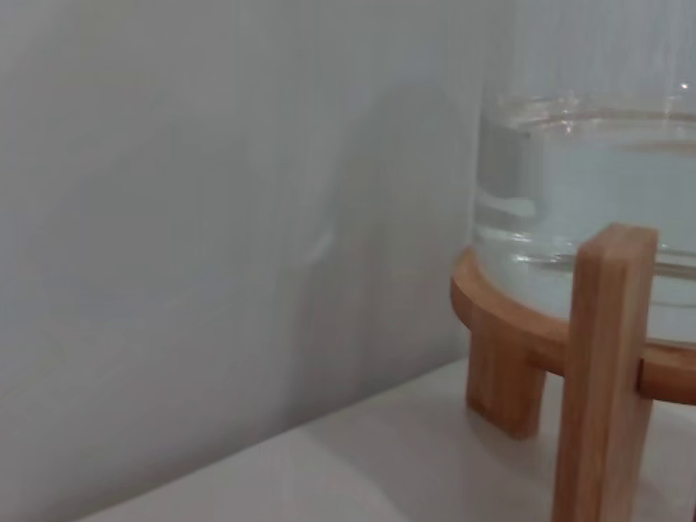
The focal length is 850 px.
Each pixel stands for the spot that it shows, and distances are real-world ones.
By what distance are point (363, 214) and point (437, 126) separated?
0.063 m

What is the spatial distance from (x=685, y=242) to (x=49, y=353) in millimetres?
229

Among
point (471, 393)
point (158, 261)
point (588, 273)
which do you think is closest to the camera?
point (588, 273)

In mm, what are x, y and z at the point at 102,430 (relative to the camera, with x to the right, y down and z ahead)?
(-100, 70, 352)

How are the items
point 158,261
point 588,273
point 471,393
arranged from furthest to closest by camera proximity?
point 471,393, point 158,261, point 588,273

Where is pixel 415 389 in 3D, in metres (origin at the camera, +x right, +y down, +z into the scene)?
(0.035, 0.067, 0.446)

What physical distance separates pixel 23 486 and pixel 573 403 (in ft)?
0.708

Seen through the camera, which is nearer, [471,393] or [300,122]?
[300,122]

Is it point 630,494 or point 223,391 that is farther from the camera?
point 223,391

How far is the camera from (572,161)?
26.8 cm

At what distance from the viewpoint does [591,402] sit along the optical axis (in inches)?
9.39

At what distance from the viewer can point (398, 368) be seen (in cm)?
46.9

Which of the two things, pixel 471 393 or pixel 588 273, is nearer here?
pixel 588 273

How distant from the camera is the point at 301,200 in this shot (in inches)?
15.34

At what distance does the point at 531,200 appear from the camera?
0.280 metres

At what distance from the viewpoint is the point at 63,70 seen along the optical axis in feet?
0.982

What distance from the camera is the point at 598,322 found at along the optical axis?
23.2 cm

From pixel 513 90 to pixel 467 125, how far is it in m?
0.150

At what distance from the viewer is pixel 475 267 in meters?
0.322

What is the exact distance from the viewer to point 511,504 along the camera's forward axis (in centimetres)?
35.6

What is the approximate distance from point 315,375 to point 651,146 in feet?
0.716

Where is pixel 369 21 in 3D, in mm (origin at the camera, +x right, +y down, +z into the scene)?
(10, -109, 387)

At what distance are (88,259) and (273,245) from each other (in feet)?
0.292
